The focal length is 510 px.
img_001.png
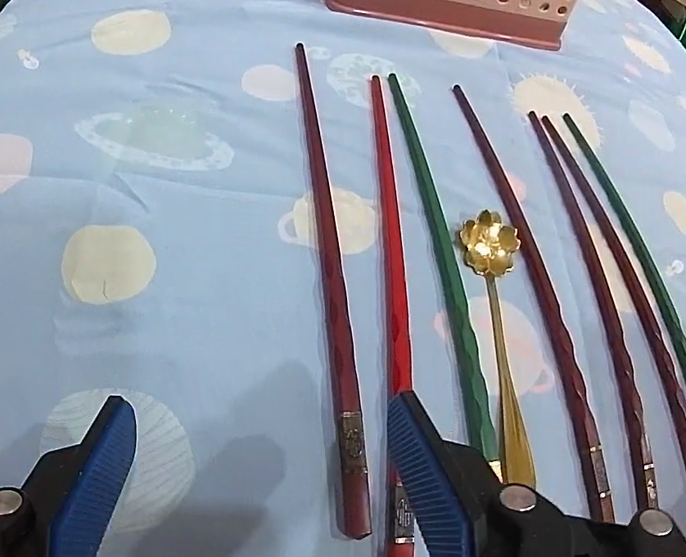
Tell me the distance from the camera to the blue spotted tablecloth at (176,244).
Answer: 17.8 centimetres or so.
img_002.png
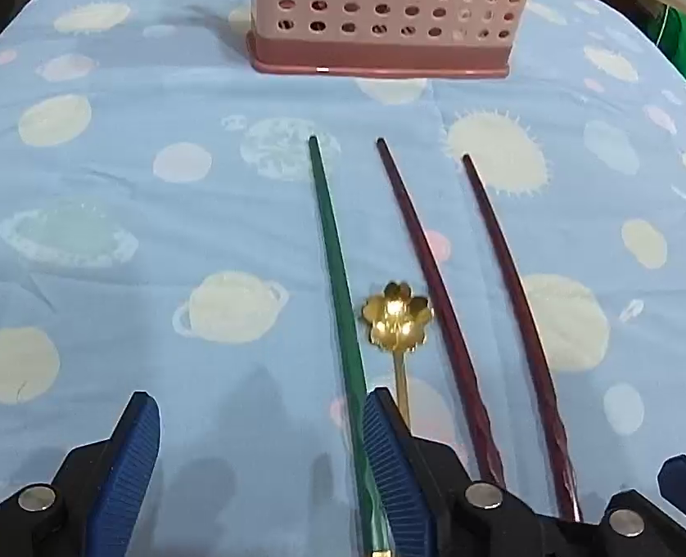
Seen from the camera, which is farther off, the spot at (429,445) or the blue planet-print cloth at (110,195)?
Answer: The blue planet-print cloth at (110,195).
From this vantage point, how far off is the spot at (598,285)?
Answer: 23.4 centimetres or so.
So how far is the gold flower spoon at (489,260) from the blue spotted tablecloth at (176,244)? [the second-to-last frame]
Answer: My estimate is 12.5 centimetres.
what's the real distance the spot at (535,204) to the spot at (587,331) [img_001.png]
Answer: Roughly 6.8 centimetres in a straight line.
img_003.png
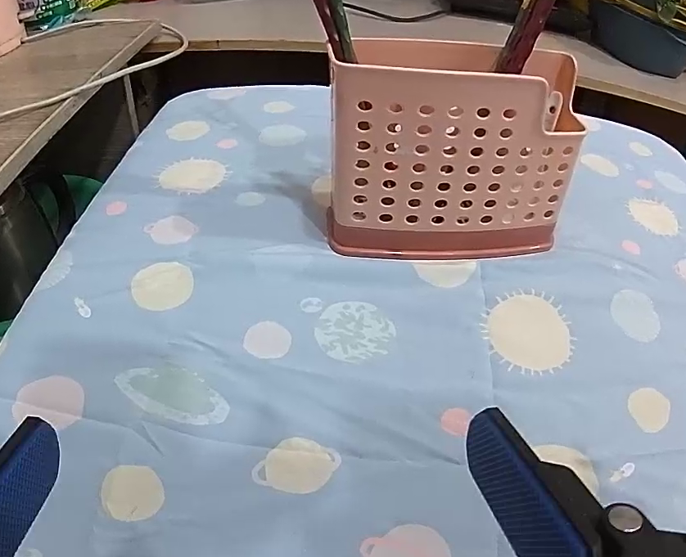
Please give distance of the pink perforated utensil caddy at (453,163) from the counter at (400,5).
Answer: Looks like 61.3 centimetres.
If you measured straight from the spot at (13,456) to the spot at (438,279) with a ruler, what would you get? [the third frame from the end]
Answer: approx 16.6 centimetres
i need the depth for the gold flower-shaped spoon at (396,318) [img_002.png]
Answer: Its depth is about 19.7 centimetres.
